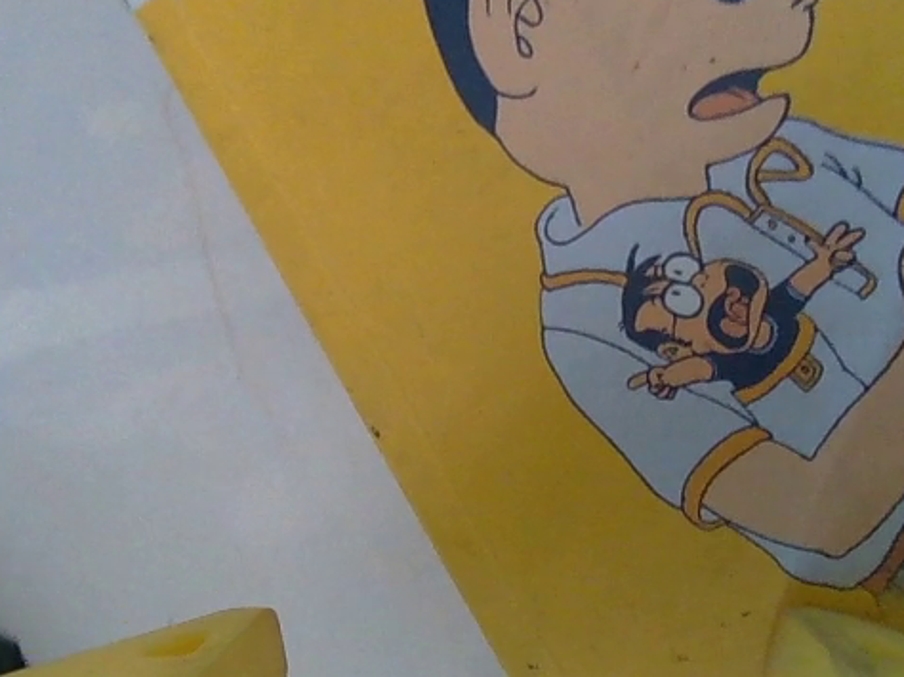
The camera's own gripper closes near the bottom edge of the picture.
Prompt: I need the offset from my fingertips to the yellow book at (x=470, y=418) along my own left/right, up/down and forward/back axes.
Response: Left 0.3 inches / up 0.9 inches / forward 0.7 inches

